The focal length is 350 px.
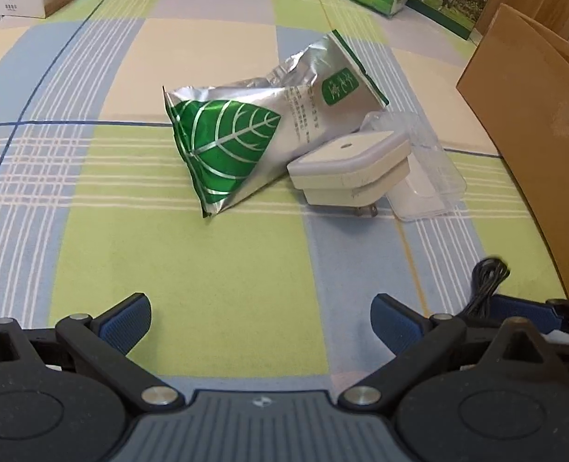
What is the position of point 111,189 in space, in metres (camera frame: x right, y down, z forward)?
(-0.107, -0.025, 0.195)

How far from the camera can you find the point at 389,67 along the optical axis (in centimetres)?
34.3

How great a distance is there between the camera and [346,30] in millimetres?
370

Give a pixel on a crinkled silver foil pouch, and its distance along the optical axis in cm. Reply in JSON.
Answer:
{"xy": [259, 136], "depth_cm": 20.2}

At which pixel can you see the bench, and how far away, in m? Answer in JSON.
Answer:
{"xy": [194, 289], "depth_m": 0.177}

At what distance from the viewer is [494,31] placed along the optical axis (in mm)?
276

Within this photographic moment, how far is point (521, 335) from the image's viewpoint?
0.079m

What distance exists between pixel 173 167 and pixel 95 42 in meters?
0.190

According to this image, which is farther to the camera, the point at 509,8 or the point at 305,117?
the point at 509,8

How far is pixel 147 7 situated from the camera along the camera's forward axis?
12.44 inches

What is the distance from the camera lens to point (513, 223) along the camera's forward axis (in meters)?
0.263

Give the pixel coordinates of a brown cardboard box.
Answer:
[556, 141]

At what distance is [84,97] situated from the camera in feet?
0.748

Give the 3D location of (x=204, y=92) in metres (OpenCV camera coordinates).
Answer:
(-0.048, -0.084, 0.195)

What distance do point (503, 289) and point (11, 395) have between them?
0.282m

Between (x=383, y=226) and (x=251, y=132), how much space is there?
0.350 feet

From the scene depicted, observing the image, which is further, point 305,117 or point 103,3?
point 103,3

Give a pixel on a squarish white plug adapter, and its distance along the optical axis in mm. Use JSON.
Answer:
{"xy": [350, 171], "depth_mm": 176}

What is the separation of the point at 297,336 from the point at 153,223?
103 millimetres

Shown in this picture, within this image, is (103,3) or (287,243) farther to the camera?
(103,3)

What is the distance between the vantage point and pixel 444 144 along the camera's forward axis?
0.292 meters
